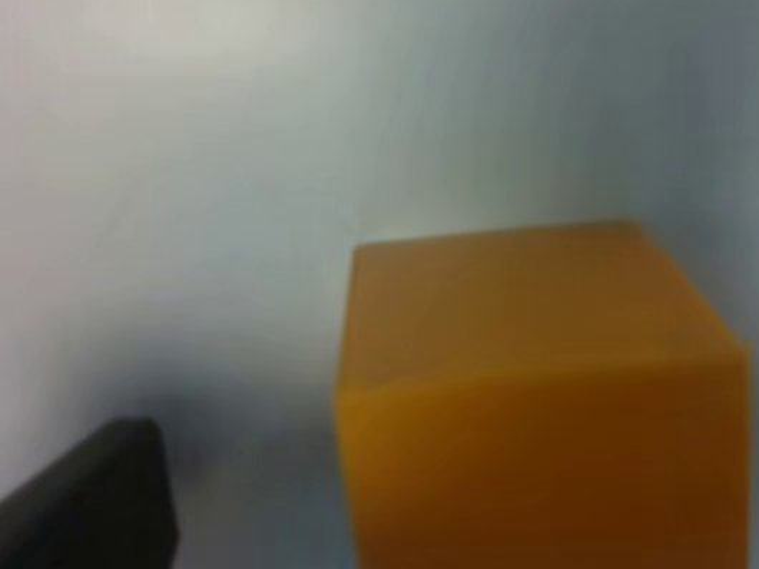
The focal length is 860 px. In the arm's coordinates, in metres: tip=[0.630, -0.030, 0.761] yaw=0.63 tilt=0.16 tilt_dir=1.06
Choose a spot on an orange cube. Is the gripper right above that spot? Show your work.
Orange cube: at (542, 386)
Spot straight below the gripper: (488, 452)
Offset right in the picture ≈ 0.003 m
Offset up in the picture ≈ 0.020 m
Picture right, in the arm's axes = (cos(yaw), sin(yaw)) = (cos(0.63), sin(0.63)) = (0.808, 0.589)
Picture up, in the arm's axes = (-sin(yaw), cos(yaw)) = (-0.589, 0.808)
Move = offset right · picture right + offset up · picture up = 0.003 · (0.808, 0.589) + 0.020 · (-0.589, 0.808) = (-0.009, 0.018) m
Target = tip + move = (0.630, -0.030) + (-0.009, 0.018) = (0.621, -0.012) m
Length of the move = √((-0.009)² + 0.018²) = 0.02012 m
Lined up (within 0.02 m)? 0.02012 ≥ 0.02, so no
